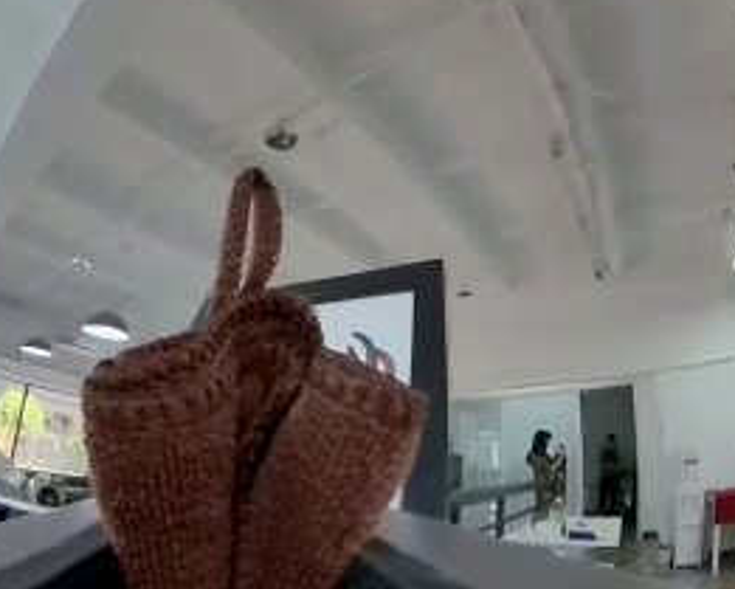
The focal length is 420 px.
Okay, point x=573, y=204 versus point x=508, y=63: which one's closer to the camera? point x=508, y=63
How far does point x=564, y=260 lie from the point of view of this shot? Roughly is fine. roughly 5.7 m
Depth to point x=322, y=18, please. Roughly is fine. roughly 2.5 m
